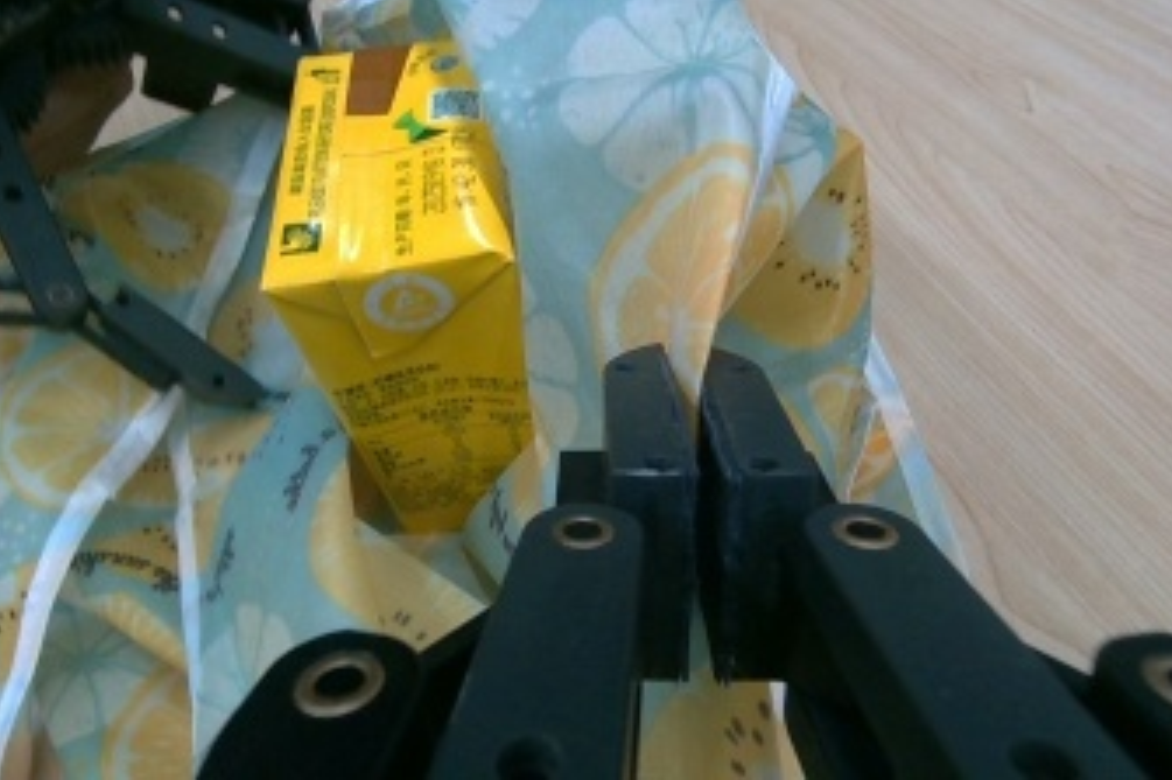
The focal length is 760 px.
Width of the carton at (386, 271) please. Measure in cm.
That'd be about 4.0 centimeters.
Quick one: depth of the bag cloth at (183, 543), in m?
The depth is 0.192 meters.
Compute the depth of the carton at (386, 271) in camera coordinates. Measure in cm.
Around 11.9 centimeters.
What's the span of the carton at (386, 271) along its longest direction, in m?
It's 0.108 meters long.
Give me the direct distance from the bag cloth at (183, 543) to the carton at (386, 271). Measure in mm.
120 millimeters or so.
